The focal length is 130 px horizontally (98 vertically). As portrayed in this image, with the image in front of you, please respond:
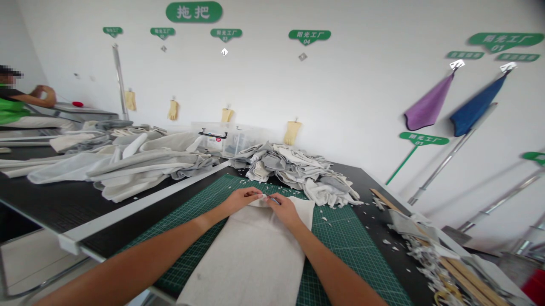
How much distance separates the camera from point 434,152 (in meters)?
1.113

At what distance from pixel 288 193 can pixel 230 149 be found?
0.634m

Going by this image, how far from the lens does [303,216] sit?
446 millimetres

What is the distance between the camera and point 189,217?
386 millimetres

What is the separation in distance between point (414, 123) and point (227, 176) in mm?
1500

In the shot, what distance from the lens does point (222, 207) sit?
1.207 ft

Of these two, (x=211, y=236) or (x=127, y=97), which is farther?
(x=127, y=97)

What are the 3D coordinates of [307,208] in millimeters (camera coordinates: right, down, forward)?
(144, 285, 499)

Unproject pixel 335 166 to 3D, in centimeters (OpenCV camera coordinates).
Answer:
(60.7, 17.6, 120.0)

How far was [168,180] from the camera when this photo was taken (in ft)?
1.873

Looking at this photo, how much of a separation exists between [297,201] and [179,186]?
491mm

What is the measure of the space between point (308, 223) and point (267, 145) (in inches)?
20.53

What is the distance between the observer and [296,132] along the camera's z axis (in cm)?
131.2

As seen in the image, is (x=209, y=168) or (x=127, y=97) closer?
(x=209, y=168)

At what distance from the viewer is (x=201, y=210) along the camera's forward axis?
1.377 ft

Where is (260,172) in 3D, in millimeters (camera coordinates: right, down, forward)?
(-47, 145, 689)

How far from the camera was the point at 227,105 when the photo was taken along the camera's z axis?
1.432m

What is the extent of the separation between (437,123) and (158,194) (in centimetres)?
182.1

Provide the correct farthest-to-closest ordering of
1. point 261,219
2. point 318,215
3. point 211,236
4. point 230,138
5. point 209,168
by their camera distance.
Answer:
point 230,138 → point 209,168 → point 318,215 → point 261,219 → point 211,236

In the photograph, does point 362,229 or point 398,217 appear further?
point 398,217

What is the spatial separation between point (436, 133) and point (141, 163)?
1.961 m

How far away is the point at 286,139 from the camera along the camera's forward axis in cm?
134.2

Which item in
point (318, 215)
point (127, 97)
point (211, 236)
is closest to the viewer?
point (211, 236)
